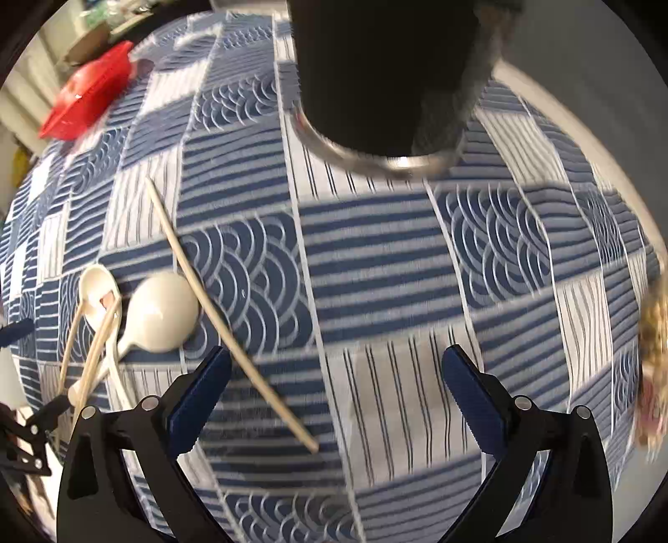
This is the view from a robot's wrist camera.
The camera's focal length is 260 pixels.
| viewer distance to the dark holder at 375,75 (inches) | 3 |
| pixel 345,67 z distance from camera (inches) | 3 |
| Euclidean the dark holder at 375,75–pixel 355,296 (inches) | 4 |
